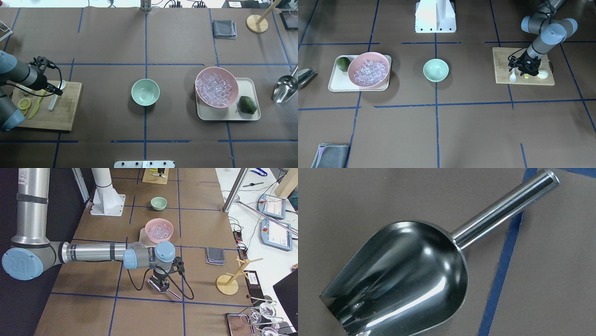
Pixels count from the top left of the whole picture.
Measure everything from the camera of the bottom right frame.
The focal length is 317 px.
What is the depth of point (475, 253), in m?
0.305
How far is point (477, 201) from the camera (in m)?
0.304
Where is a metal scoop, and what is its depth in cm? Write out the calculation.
Pixel: (403, 285)
Endpoints: (341, 326), (554, 174)
Apparent size = √((554 − 341)² + (326 − 174)²) = 262 px
Actual size ≈ 23.0 cm
Distance from the camera = focal length × actual size ÷ apparent size = 317 × 23.0 ÷ 262 = 27.8 cm
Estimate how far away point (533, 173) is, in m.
0.298
